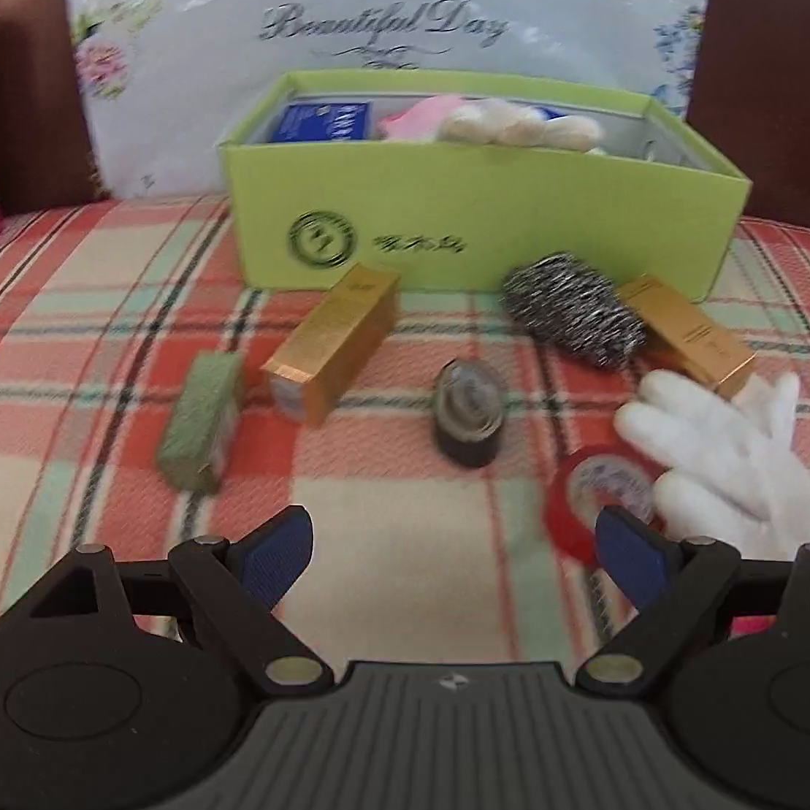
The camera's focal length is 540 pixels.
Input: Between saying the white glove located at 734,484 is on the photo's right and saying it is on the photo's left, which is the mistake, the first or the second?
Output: The second.
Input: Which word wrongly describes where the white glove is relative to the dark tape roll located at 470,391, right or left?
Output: Left.
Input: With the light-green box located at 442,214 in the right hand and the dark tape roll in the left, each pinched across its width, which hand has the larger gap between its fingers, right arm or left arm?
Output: Right arm.
